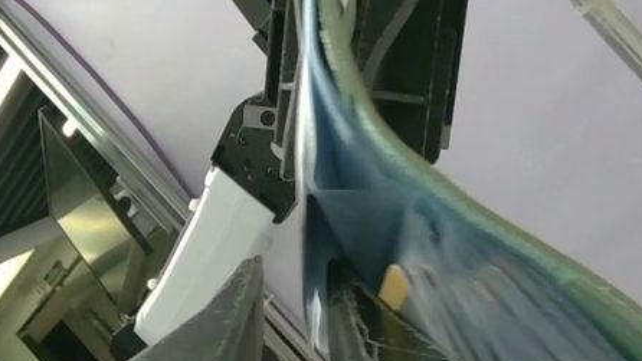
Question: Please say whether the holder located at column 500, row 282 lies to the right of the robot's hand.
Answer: yes

